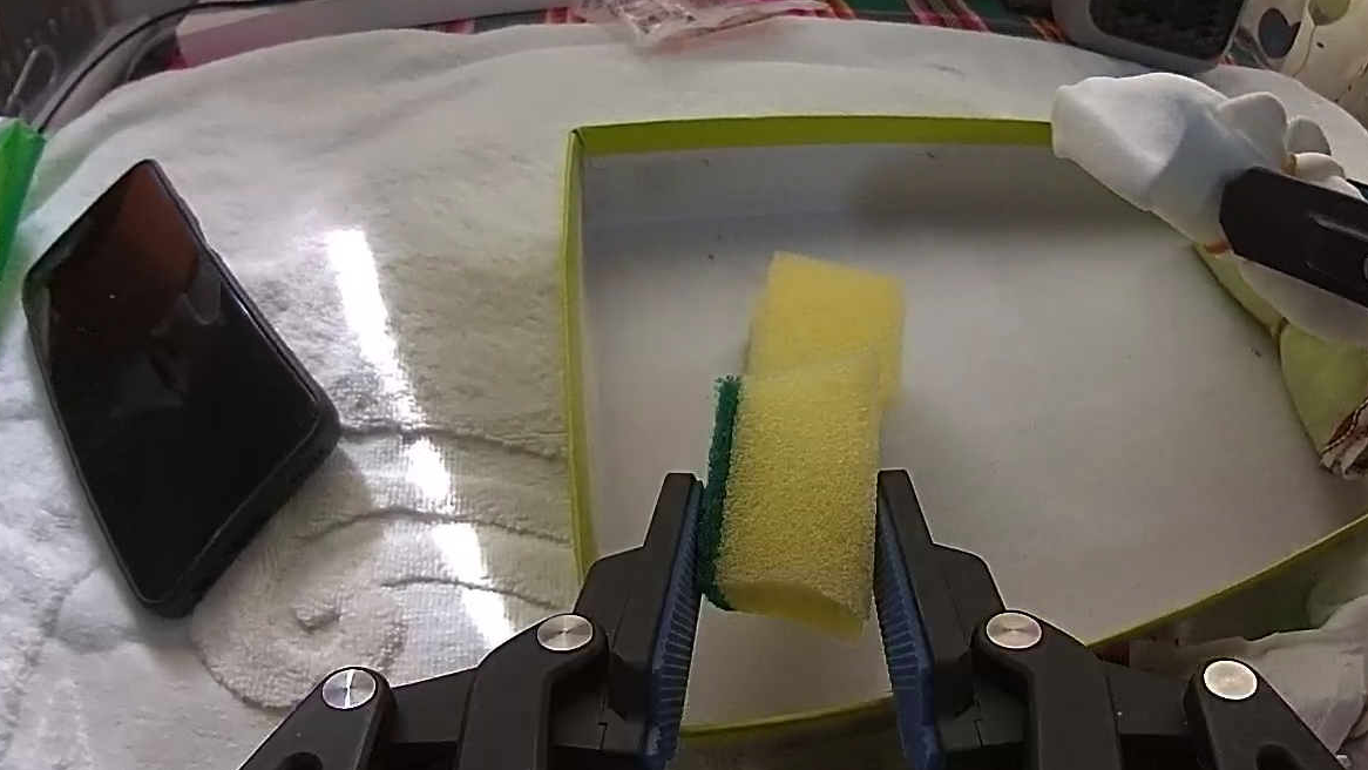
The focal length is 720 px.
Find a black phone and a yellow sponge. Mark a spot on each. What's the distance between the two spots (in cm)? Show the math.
Black phone: pixel (194, 423), depth ≈ 13.6 cm
Yellow sponge: pixel (819, 311), depth ≈ 15.5 cm
Offset across the image ≈ 15.9 cm
Depth offset = 15.5 − 13.6 = 1.9 cm
Distance = √(offset across the image² + depth offset²) = √(15.9² + 1.9²) = 16.0 cm
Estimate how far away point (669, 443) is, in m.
0.164
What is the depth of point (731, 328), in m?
0.188
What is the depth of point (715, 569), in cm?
10.3
